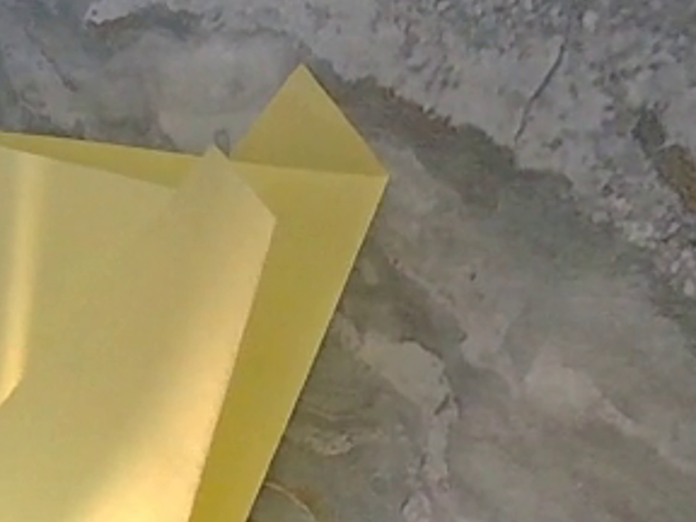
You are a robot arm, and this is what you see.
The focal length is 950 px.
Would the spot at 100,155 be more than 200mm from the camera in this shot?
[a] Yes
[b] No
[b] No

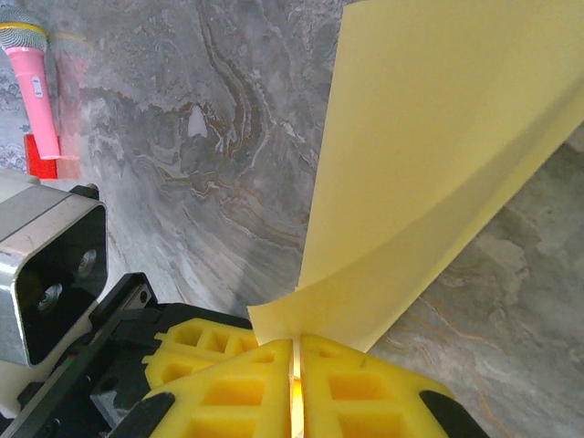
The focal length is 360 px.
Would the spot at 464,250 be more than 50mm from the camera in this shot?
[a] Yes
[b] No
[a] Yes

